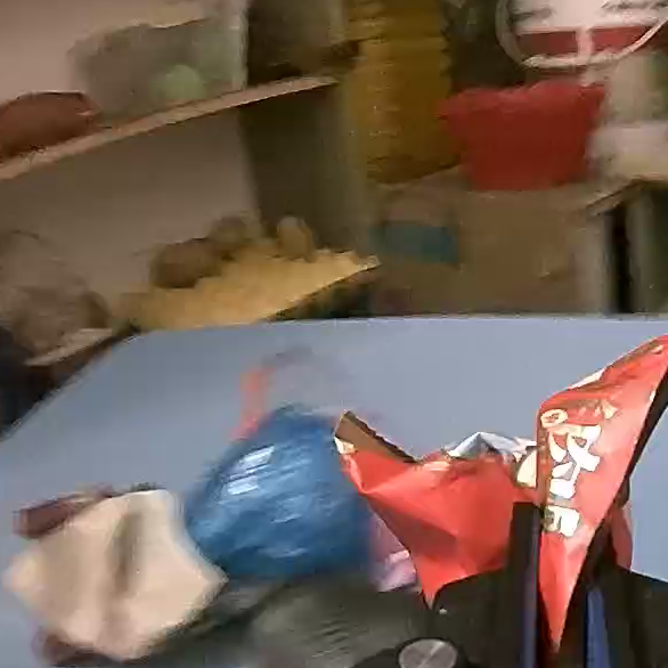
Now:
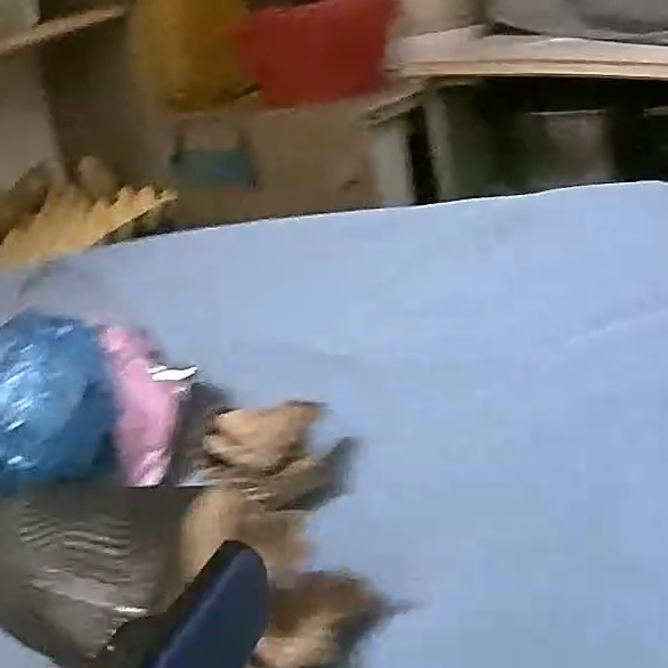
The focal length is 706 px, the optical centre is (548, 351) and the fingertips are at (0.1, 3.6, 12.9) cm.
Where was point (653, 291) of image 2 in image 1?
out of view
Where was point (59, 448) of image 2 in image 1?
[324, 543]
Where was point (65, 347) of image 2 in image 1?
[332, 452]
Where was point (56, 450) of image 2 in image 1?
[321, 545]
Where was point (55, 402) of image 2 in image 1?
[324, 503]
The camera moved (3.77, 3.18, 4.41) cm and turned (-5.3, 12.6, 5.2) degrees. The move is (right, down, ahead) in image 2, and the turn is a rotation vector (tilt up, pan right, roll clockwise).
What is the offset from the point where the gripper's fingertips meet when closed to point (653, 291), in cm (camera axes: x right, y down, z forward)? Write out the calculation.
Same point in image 1: out of view, so can't triangulate
Estimated depth ≈ 38.1 cm
Right of the camera = (x − centre x) × depth / focal length = (653 − 548) × 38.1 / 706 = 5.7 cm
Down from the camera = (y − centre y) × depth / focal length = (291 − 351) × 38.1 / 706 = -3.2 cm
Offset = (right, down, depth) − fingertips = (5.7, -3.2, 38.1) − (0.1, 3.6, 12.9) = (5.6, -6.8, 25.2) cm
Between the fingers? no
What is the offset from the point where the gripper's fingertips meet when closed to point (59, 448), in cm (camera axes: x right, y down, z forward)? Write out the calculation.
Same point in image 1: (324, 543)
Lens distortion: too large to triangulate
Estimated depth ≈ 22.8 cm
Right of the camera ≈ -19.3 cm
Down from the camera ≈ 3.8 cm
Offset = (right, down, depth) − fingertips = (-19.3, 3.8, 22.8) − (0.1, 3.6, 12.9) = (-19.4, 0.2, 9.9) cm
Between the fingers? no
